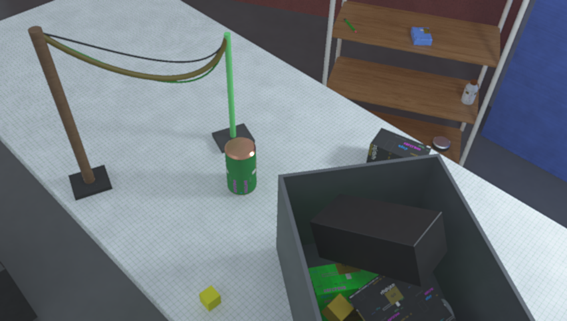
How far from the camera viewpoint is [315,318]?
72.2 cm

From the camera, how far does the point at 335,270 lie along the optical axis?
0.913m

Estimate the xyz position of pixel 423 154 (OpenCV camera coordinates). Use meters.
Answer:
(0.311, -0.014, 1.150)

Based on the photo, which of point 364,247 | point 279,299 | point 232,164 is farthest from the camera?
point 232,164

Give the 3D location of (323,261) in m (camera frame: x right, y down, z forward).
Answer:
(0.079, 0.202, 1.032)

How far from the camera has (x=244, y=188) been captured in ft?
3.706

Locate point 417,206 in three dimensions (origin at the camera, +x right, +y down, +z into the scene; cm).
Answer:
(27.0, 9.2, 104.1)

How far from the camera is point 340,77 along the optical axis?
2450 mm

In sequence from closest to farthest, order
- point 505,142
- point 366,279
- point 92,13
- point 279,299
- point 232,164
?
1. point 366,279
2. point 279,299
3. point 232,164
4. point 92,13
5. point 505,142

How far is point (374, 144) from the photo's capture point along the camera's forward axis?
1168mm

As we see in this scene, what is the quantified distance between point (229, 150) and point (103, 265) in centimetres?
123.2

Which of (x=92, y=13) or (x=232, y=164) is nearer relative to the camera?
(x=232, y=164)

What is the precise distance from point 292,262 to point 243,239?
226 millimetres

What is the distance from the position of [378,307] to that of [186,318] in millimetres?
352

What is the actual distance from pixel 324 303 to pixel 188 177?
462 mm

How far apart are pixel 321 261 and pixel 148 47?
877 millimetres

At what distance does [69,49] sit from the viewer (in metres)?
0.922

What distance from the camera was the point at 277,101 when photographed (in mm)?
1377

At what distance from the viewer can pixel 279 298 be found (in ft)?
3.203

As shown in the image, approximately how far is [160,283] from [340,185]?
392 mm

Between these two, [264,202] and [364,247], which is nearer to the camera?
[364,247]

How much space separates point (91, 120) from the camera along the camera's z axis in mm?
1308

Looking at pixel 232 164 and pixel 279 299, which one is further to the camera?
pixel 232 164
